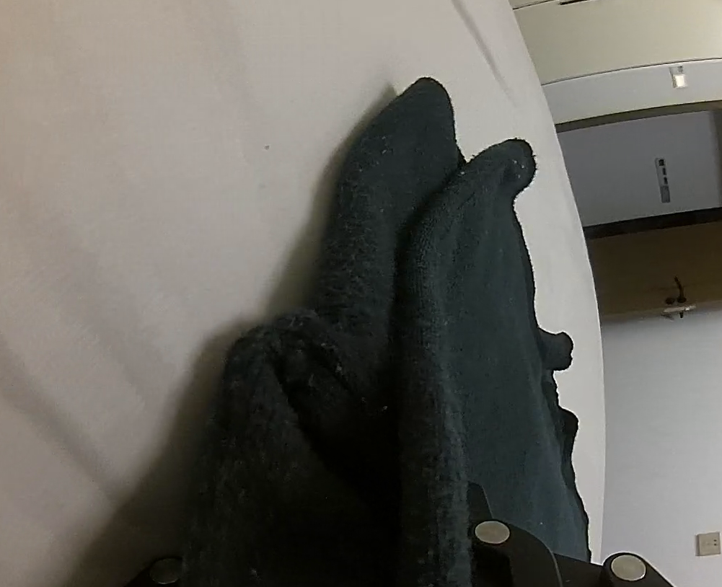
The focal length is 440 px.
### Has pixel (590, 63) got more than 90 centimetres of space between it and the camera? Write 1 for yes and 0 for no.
1

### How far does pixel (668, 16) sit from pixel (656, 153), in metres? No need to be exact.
1.61 metres.

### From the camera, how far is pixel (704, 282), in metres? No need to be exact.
1.81 metres.

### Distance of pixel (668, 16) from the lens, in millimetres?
1311 millimetres.

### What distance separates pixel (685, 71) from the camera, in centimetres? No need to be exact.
173 centimetres.

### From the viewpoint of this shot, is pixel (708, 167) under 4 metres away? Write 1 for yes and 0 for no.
1

